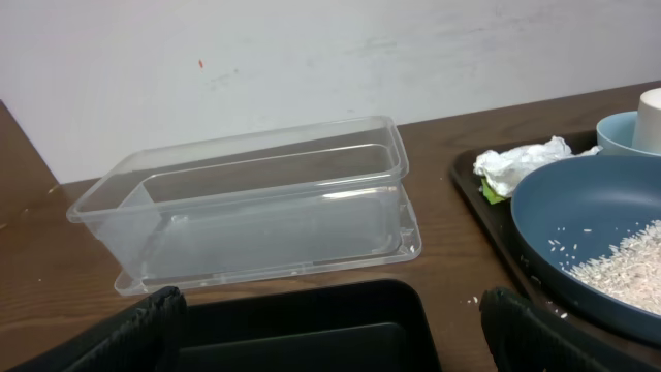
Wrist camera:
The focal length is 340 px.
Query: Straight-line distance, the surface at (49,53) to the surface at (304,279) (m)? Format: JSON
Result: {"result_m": 0.556}
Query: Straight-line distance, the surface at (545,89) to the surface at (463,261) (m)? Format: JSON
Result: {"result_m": 0.447}
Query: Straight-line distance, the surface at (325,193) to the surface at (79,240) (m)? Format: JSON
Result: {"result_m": 0.395}
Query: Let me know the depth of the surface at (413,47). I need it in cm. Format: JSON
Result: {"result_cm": 54.4}
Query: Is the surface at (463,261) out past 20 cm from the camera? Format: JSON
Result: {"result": true}
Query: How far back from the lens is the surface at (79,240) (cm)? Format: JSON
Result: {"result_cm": 46.0}
